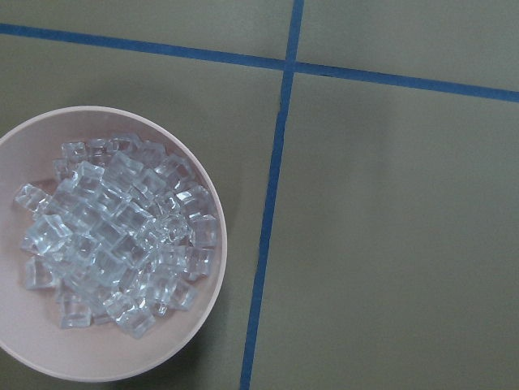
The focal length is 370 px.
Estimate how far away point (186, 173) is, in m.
0.312
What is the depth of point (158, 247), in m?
0.316
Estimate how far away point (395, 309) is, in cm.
36.8
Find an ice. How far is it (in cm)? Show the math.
Location: (38, 275)
Edges: (41, 258), (41, 288)
Size in pixels = 288 - 258 = 30 px
Real size ≈ 2.5 cm
Distance = focal length × real size / size in pixels = 370 × 2.5 / 30 = 30.8 cm
